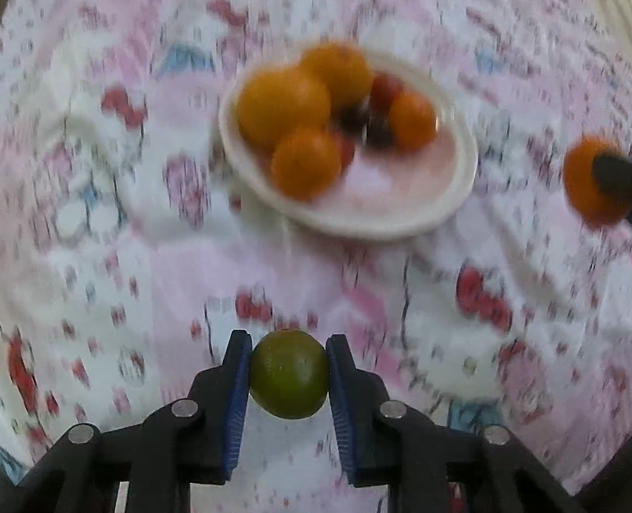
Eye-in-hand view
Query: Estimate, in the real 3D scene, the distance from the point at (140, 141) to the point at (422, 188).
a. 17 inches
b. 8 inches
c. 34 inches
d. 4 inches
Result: b. 8 inches
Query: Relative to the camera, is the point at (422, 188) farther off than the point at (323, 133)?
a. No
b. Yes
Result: b. Yes
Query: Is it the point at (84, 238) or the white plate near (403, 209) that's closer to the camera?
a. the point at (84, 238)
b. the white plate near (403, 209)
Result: a. the point at (84, 238)
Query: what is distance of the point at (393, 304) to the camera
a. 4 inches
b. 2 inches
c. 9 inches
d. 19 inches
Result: c. 9 inches
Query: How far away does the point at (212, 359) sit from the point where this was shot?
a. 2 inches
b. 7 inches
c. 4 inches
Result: b. 7 inches
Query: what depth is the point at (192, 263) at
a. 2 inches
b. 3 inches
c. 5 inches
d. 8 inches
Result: d. 8 inches
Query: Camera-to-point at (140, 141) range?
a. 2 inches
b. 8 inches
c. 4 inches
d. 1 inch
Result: b. 8 inches
